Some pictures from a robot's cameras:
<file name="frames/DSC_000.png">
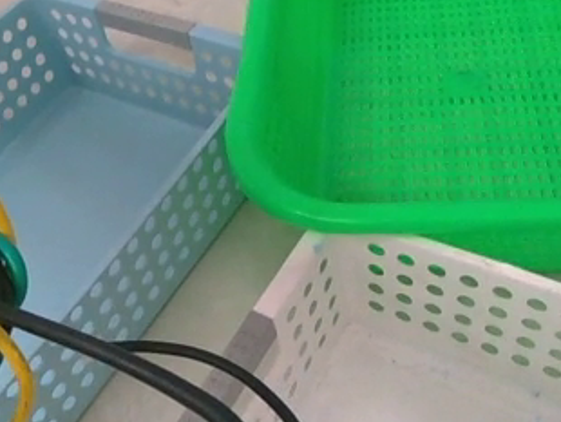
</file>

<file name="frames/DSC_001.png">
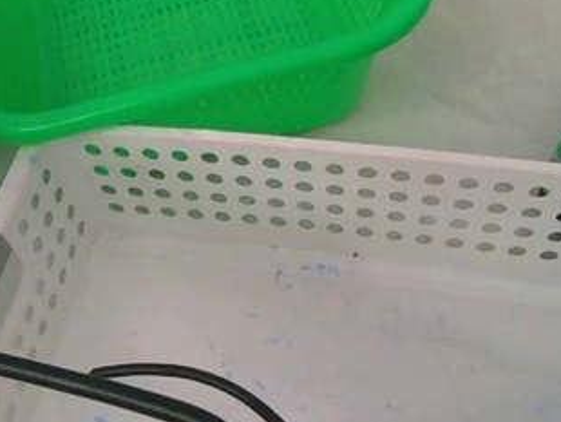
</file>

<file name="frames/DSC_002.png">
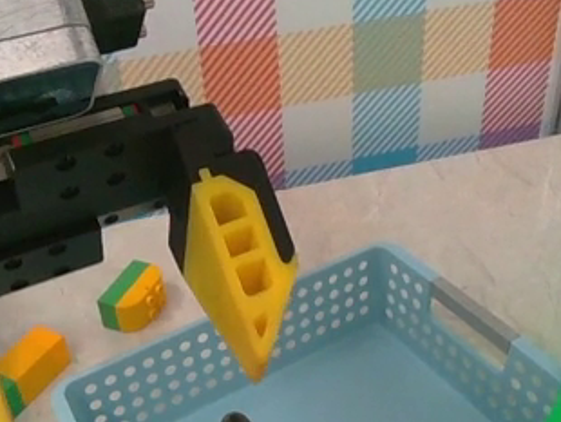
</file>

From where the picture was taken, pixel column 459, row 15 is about 83.4 cm away.
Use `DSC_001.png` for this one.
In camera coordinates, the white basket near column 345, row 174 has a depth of 33.0 cm.
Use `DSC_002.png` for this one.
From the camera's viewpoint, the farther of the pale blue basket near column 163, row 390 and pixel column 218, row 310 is the pale blue basket near column 163, row 390.
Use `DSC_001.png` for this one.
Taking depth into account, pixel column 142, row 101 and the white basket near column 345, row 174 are 9.9 cm apart.
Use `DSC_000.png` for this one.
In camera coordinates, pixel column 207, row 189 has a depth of 40.2 cm.
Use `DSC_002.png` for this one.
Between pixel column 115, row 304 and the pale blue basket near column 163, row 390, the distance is 11.8 cm.
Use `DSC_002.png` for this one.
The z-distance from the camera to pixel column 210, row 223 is 22.0 cm.
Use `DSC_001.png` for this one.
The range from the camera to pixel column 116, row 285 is 38.1 cm.
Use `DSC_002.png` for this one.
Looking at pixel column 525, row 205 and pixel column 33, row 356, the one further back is pixel column 525, row 205.
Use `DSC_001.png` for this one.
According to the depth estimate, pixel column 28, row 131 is 32.2 cm from the camera.
